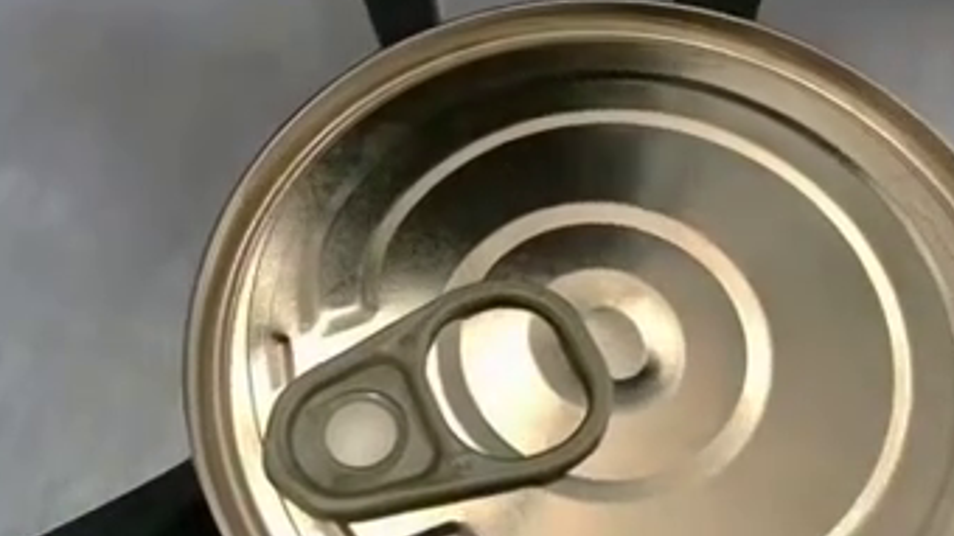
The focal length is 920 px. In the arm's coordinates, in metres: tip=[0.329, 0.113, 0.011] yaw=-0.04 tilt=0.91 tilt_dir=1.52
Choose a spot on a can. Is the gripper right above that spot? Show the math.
Can: pixel (613, 265)
Spot straight below the gripper: (636, 488)
Offset right in the image ≈ -0.005 m
Offset up in the image ≈ 0.013 m
Image right, in the arm's axes = (cos(yaw), sin(yaw)) = (cos(-0.04), sin(-0.04)) = (0.999, -0.040)
Image up, in the arm's axes = (-sin(yaw), cos(yaw)) = (0.040, 0.999)
Move = offset right × image right + offset up × image up = -0.005 × (0.999, -0.040) + 0.013 × (0.040, 0.999) = (-0.004, 0.013) m
New position = tip + move = (0.329, 0.113) + (-0.004, 0.013) = (0.325, 0.126) m
Length of the move = √((-0.004)² + 0.013²) = 0.014 m
Lined up (within 0.02 m)? 0.014 < 0.02, so yes
